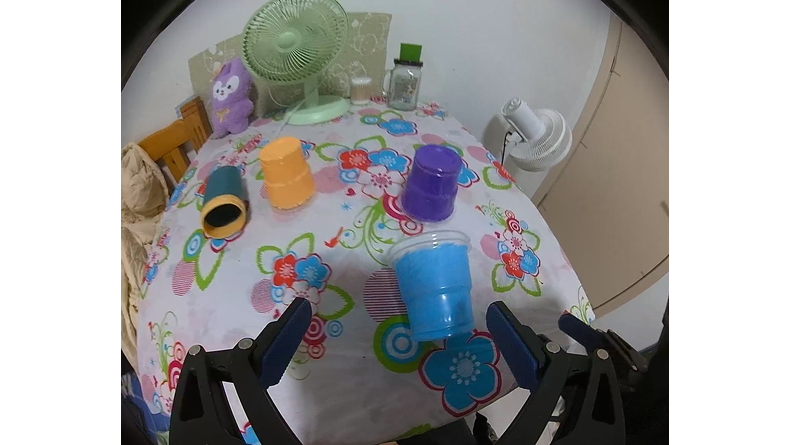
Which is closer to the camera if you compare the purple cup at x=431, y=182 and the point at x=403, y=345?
Looks like the point at x=403, y=345.
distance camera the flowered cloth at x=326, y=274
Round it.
Its depth is about 0.21 meters.
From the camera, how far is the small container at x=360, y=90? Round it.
Depth: 0.45 meters.
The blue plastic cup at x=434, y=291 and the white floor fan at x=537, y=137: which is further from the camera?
The white floor fan is farther.
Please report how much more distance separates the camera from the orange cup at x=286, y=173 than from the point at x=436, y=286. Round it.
Around 0.05 meters deeper.
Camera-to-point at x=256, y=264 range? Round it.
Looks like 0.20 meters.
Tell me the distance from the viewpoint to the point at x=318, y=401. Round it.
The camera is 0.14 meters from the point at x=318, y=401.
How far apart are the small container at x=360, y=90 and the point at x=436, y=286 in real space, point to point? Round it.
Approximately 0.54 meters.
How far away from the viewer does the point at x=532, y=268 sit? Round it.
0.24 meters, roughly.
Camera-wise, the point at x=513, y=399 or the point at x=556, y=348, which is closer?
The point at x=556, y=348 is closer to the camera.
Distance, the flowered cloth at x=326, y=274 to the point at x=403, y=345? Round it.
I'd say 0.11 meters.
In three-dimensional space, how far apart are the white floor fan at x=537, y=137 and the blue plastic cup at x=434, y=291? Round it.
0.74 meters or so.
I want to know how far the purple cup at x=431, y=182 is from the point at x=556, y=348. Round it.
About 0.19 meters.
